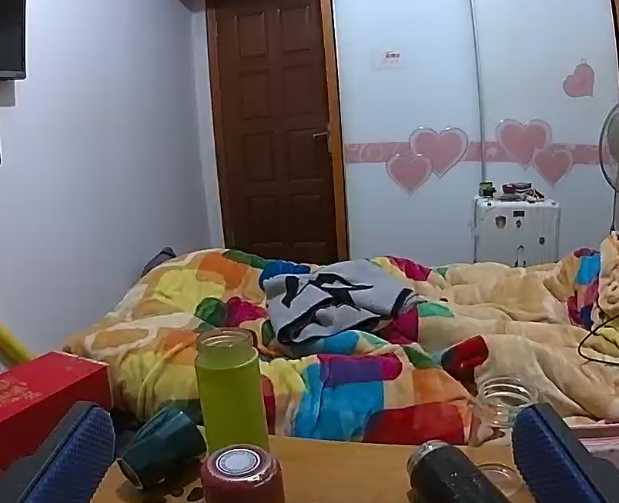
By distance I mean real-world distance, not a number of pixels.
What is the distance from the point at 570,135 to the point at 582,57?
426 millimetres

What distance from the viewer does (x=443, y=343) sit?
3.097ft

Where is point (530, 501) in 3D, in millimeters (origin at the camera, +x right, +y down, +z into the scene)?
(230, 255, 404)

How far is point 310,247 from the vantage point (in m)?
3.182

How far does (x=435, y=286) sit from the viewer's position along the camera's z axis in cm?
133.1

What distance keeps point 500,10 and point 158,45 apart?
193.6cm

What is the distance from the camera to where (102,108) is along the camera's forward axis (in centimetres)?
207.0

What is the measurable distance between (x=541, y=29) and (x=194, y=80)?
2205mm

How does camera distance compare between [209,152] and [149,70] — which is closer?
[149,70]

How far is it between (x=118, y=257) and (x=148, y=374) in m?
1.577

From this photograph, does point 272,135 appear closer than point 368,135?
No

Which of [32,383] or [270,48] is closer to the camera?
[32,383]

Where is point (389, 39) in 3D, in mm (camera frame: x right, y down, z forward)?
(406, -1079, 2227)

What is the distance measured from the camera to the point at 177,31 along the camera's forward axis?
2792 millimetres

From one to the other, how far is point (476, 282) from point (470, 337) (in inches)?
15.34

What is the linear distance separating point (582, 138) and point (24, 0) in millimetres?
2569

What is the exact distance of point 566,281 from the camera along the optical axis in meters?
1.100

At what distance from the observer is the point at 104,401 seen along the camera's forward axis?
0.782m

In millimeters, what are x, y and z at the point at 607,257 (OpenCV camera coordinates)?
(721, 5, 990)

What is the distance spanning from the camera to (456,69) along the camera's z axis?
218.3cm

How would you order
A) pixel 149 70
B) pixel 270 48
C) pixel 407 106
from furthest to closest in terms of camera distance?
pixel 270 48
pixel 149 70
pixel 407 106

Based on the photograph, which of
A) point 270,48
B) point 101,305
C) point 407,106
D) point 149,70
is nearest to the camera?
point 101,305

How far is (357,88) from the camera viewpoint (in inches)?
91.56
